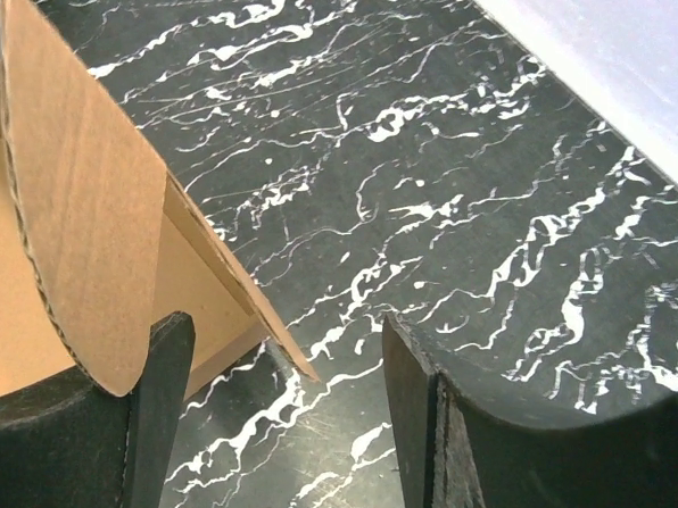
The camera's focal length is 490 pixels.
Query: the depth at point x=504, y=358? Reply in plain English.
Result: That's 36.4 cm.
Query: what is the distance from camera to point x=603, y=109 minus the distance to point x=590, y=300
Reply in plain English.
Result: My estimate is 8.6 cm.
Query: How much distance separates the camera from point x=304, y=454? Reply in plain English.
Result: That's 31.5 cm.
Query: Is point x=404, y=269 or point x=74, y=72 the nearer one? Reply in plain English.
Result: I'd say point x=74, y=72.
